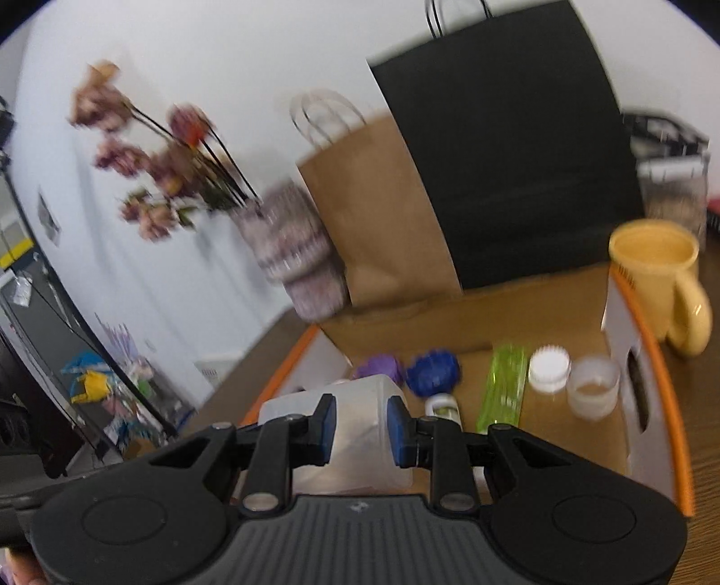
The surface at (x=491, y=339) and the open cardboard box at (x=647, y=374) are 0.178 metres apart.
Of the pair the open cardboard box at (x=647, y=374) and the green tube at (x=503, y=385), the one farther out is the green tube.
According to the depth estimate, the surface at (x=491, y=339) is 0.325 metres from the camera.
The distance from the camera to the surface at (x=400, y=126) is 0.338 metres.
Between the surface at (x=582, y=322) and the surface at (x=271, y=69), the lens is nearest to the surface at (x=582, y=322).
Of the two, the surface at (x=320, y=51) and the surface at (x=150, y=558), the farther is the surface at (x=320, y=51).
